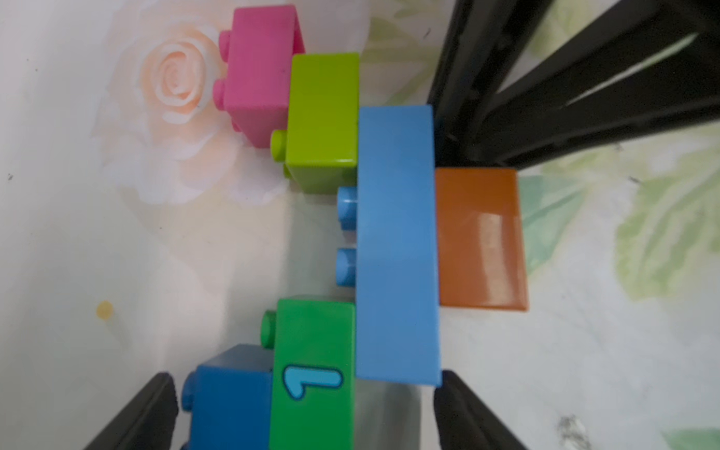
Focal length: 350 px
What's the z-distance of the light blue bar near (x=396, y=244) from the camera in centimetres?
8.9 cm
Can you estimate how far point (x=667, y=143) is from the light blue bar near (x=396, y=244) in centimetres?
10.1 cm
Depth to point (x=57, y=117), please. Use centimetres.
12.7 cm
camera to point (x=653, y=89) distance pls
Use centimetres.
8.0 cm
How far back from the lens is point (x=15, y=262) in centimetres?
11.9 cm
